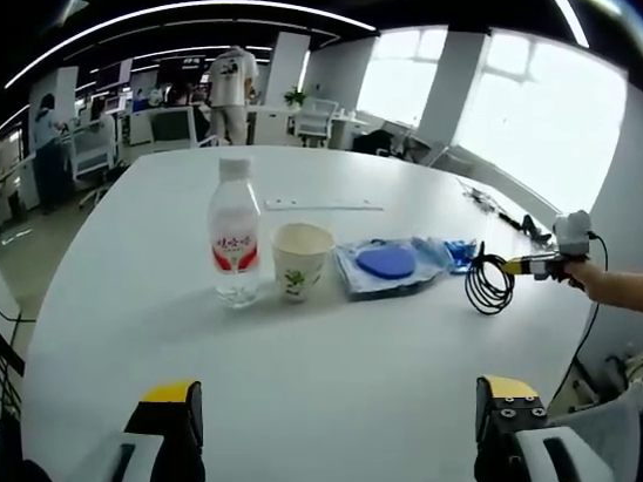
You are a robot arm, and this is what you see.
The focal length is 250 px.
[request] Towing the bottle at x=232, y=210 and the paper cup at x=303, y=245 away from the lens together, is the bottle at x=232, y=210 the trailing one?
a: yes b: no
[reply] a
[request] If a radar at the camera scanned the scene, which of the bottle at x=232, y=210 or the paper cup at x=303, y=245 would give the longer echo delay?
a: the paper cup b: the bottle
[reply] a
